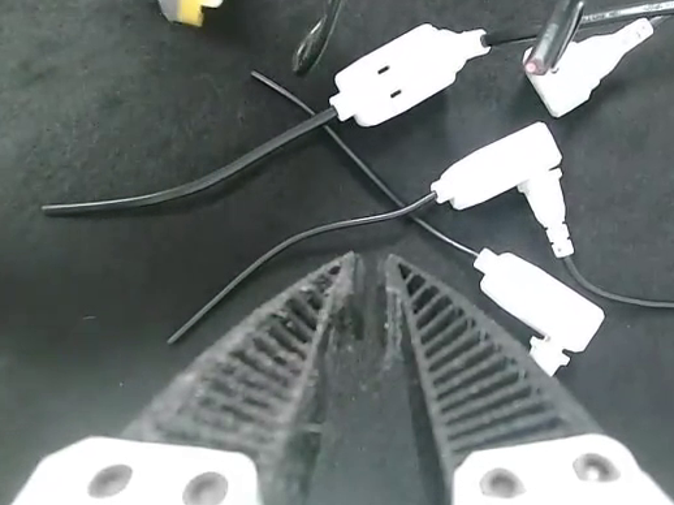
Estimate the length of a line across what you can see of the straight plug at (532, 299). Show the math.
Physical size ≈ 5.9 cm
Opposite edges: (483, 250), (583, 350)
Apparent size = √((583 − 483)² + (350 − 250)²) = 141 px
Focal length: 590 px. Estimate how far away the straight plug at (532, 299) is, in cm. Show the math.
Depth = focal length × physical size ÷ apparent size = 590 × 5.9 ÷ 141 = 24.7 cm
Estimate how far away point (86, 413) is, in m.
0.240
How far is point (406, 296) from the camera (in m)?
0.119
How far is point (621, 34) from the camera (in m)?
0.285
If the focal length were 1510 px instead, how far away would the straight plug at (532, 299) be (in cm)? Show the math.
Depth = focal length × physical size ÷ apparent size = 1510 × 5.9 ÷ 141 = 63.2 cm
